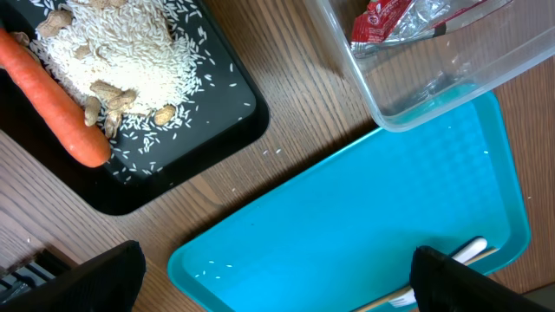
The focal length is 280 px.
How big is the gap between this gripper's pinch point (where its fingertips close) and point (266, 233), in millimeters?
255

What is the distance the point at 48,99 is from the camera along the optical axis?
226 millimetres

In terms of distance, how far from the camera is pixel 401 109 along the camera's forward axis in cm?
28.1

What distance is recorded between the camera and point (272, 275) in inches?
14.82

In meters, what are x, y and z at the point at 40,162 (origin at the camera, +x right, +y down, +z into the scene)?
(-0.199, 0.005, 0.232)

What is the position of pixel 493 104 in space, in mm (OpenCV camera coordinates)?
(221, -54, 286)

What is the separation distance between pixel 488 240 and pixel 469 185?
113 millimetres

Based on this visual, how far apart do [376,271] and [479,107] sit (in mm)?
249

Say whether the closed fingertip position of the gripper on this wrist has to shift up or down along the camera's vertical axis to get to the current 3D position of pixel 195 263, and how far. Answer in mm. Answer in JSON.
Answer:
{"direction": "down", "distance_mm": 99}

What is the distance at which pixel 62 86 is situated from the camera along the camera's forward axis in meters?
0.235

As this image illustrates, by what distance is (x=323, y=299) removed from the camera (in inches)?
16.20

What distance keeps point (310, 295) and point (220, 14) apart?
1.230 feet

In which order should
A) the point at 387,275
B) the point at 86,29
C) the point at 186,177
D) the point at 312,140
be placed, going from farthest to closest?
1. the point at 387,275
2. the point at 312,140
3. the point at 186,177
4. the point at 86,29

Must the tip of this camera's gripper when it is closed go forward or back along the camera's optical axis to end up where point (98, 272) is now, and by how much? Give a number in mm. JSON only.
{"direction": "back", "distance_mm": 23}

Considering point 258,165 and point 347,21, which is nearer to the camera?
point 347,21

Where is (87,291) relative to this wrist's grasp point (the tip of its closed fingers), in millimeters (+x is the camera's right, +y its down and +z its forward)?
(-46, -1, -27)

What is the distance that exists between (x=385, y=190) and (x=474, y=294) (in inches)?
10.98

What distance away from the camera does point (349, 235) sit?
35.9cm

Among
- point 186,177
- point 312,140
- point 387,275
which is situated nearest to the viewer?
point 186,177

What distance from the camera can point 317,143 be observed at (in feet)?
0.979

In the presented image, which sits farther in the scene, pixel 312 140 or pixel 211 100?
pixel 312 140

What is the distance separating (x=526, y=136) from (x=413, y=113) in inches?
9.08

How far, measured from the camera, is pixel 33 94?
0.221 meters

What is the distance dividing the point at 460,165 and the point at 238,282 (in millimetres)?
314

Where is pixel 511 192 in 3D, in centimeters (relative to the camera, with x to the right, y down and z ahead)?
(29.1, 4.5, 34.8)

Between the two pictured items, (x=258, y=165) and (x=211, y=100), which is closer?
(x=211, y=100)

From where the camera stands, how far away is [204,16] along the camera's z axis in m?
0.230
